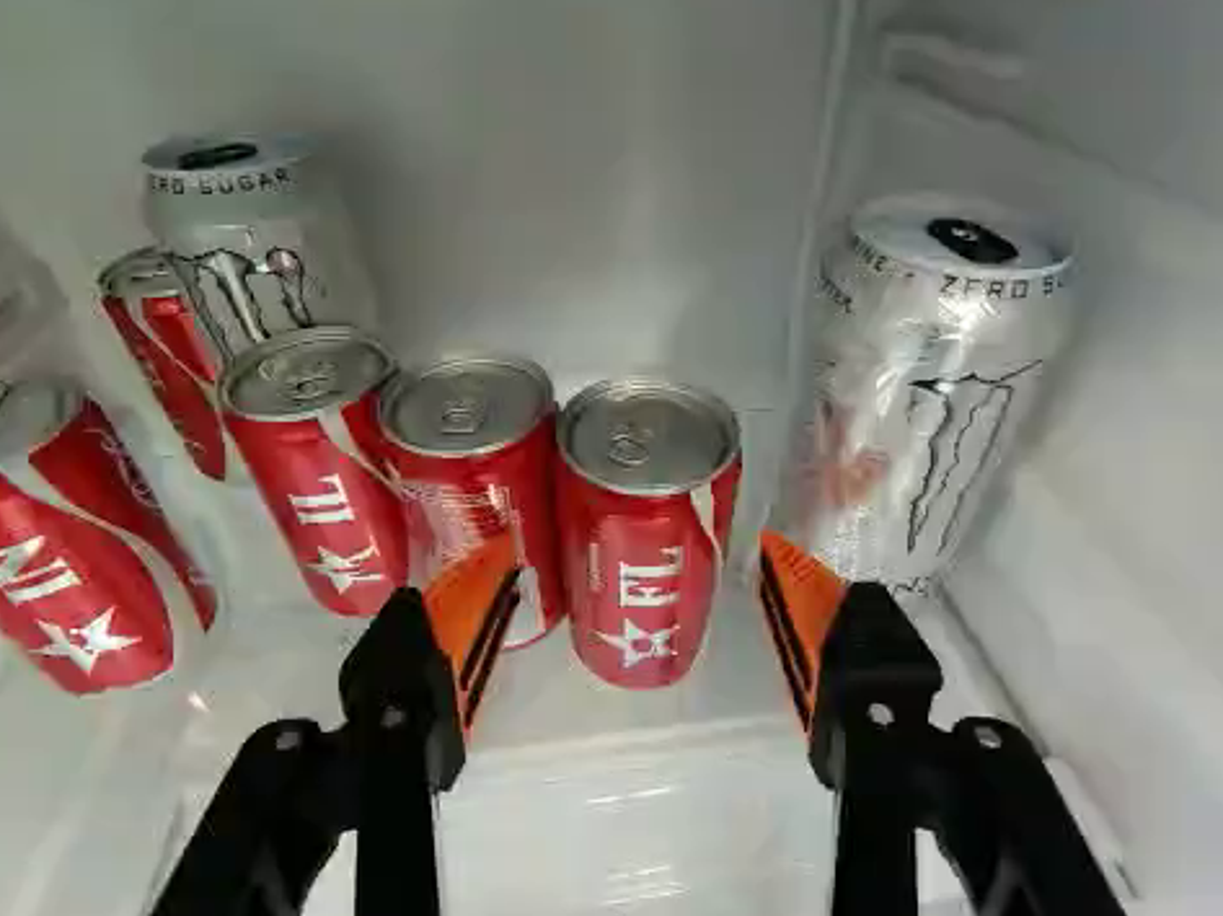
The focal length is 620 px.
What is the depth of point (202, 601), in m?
0.23
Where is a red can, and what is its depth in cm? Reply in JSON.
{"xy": [647, 523], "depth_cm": 17.0}
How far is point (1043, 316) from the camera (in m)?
0.15
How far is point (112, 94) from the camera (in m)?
0.25
